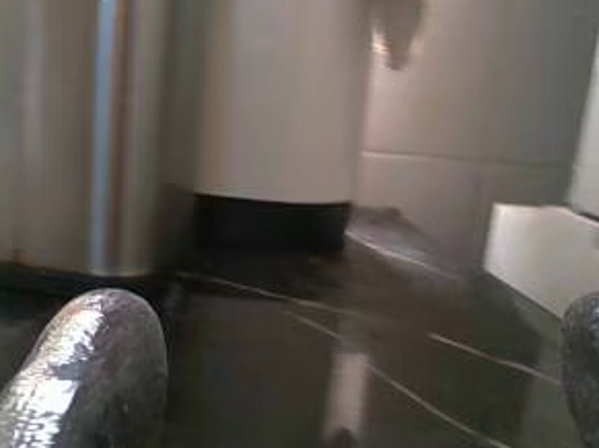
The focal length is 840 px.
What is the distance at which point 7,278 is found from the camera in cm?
36.8

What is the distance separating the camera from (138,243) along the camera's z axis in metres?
0.376

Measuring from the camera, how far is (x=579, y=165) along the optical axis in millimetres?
503

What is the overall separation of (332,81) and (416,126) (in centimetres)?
19.0

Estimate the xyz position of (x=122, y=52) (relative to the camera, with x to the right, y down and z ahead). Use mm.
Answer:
(-76, -73, 354)

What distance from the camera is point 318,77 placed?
0.487m

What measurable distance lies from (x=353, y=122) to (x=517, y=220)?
0.137 m

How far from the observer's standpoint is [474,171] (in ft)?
2.234

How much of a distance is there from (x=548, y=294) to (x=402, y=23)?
0.186 m

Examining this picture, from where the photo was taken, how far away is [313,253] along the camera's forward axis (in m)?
0.494

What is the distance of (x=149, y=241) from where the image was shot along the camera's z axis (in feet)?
1.252

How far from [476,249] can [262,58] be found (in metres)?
0.300

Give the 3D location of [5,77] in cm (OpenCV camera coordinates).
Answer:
(-12.7, -6.4, 35.5)

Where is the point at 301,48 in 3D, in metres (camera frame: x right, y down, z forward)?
(0.001, -0.101, 0.479)

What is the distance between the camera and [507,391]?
1.028 ft

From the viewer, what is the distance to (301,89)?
0.485 metres

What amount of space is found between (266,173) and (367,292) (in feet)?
0.345

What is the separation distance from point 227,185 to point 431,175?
0.244 m
